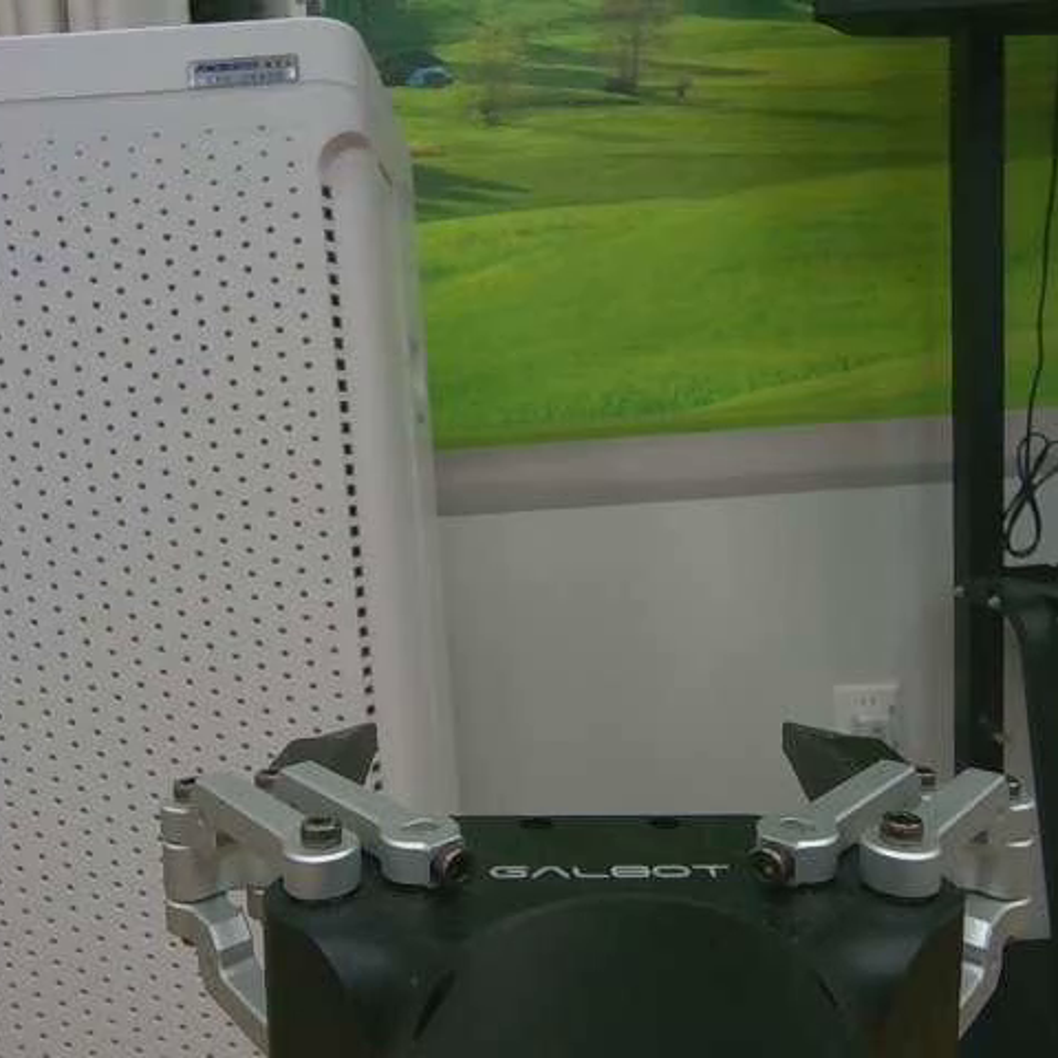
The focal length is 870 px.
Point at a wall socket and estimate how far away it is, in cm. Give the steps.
Pixel: (865, 706)
Edges: (834, 714), (898, 714)
Span in the image = 898 − 834 = 64 px
Physical span ≈ 8.1 cm
Depth = focal length × physical span ÷ span in the image = 870 × 8.1 ÷ 64 = 110.1 cm
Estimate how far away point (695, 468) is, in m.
1.100
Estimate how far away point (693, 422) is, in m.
1.091
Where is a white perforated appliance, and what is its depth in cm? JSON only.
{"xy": [128, 450], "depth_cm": 58.6}
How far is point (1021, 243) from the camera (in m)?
1.053
